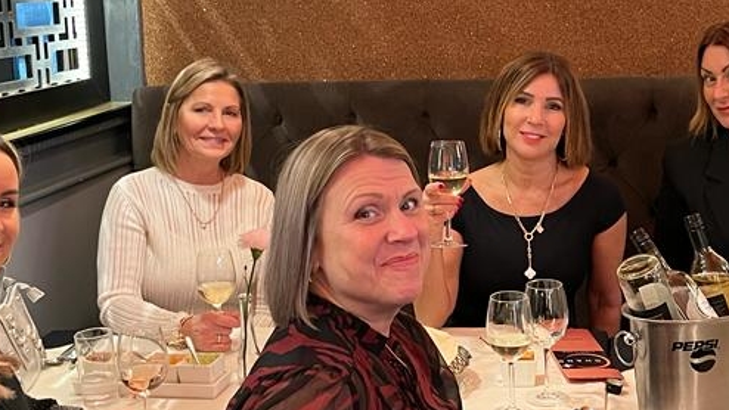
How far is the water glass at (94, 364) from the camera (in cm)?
204.5
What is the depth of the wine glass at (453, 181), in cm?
251.4
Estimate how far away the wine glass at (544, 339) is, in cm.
195.1
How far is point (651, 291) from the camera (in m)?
1.863
